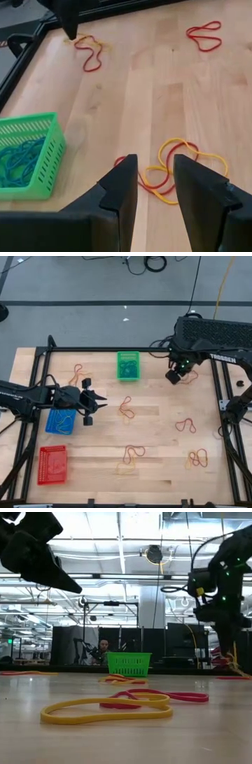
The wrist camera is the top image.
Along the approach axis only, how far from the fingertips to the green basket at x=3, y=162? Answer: 21.0cm
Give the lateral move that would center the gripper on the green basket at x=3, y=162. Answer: 21.7cm to the left
